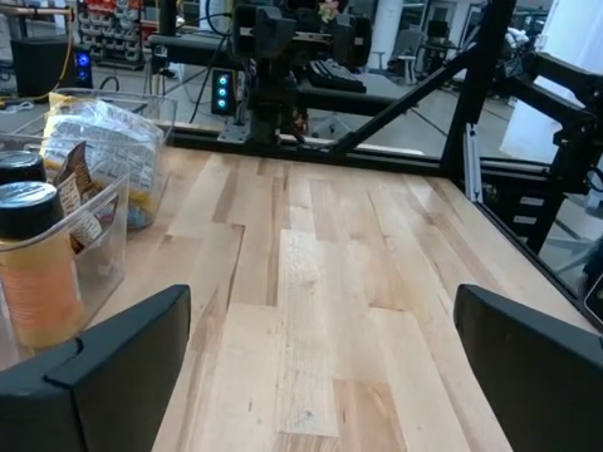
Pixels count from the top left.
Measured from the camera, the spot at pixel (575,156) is 30.6 in away.
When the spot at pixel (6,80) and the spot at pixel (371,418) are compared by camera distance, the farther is the spot at pixel (6,80).
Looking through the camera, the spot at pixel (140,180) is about 17.7 in away.
